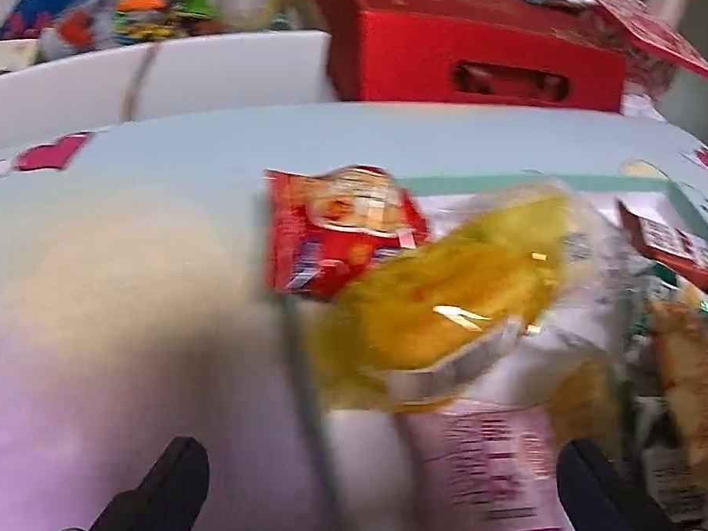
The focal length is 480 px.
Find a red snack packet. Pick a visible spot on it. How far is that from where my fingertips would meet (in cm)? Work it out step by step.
Where the fingertips would meet: at (378, 438), depth: about 13.1 cm
Red snack packet: at (332, 226), depth: about 19.4 cm
Forward = object depth - fingertip depth = 19.4 - 13.1 = 6.3 cm
Right of the fingertips: about -1.9 cm
Down from the fingertips: about -7.1 cm
Straight-line distance = sqrt(forward^2 + right^2 + down^2) = sqrt(6.3^2 + (-1.9)^2 + (-7.1)^2) = 9.7 cm
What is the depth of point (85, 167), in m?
0.251
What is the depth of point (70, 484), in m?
0.155
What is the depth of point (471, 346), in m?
0.152
